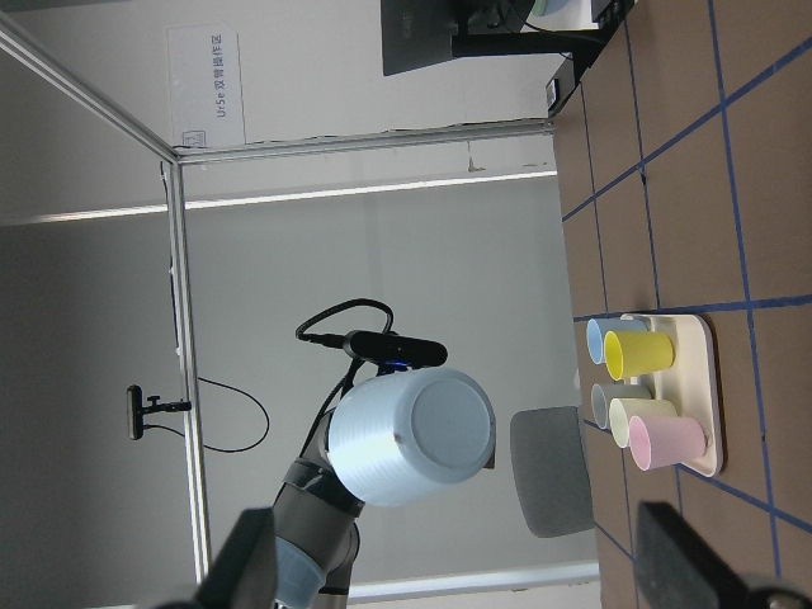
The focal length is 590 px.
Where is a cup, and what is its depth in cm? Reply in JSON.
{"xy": [661, 440], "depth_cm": 80.8}
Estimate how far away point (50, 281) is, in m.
2.520
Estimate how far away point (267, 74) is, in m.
2.594
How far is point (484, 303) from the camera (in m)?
2.525
